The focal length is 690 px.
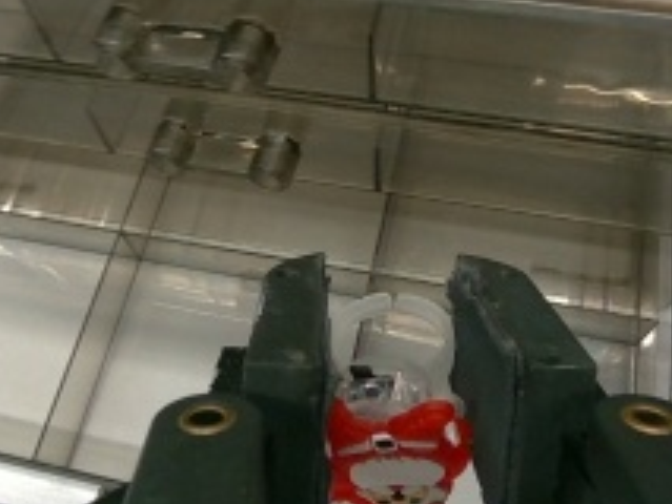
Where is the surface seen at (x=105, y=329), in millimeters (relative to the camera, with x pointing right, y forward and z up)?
(-67, 198, -22)

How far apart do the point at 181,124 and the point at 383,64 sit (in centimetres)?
5.4

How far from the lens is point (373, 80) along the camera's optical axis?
5.35 inches

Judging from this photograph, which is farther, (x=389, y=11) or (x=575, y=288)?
(x=575, y=288)

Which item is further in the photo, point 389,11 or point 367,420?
point 389,11

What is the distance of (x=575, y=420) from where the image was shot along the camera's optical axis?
0.075m

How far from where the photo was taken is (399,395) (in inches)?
3.53

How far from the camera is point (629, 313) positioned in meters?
0.188

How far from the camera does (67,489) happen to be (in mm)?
178

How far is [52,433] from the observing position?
0.185m

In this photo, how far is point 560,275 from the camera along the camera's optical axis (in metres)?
0.194

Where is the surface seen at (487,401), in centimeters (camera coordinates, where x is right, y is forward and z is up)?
(1.8, 8.3, -1.8)

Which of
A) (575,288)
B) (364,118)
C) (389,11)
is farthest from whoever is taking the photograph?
(575,288)

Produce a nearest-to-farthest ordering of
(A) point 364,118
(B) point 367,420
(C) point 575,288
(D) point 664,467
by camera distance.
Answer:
(D) point 664,467 → (B) point 367,420 → (A) point 364,118 → (C) point 575,288

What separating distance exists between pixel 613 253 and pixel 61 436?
0.162m

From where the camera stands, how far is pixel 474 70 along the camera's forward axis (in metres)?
0.128

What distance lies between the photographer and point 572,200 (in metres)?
0.154

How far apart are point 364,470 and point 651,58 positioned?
0.083 m

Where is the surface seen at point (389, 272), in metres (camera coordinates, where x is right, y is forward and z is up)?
(0.016, 0.199, -0.006)

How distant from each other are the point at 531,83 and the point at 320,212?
9.4 centimetres

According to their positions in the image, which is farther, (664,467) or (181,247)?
(181,247)

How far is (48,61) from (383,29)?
0.257 feet

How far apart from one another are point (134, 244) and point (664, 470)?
0.175m
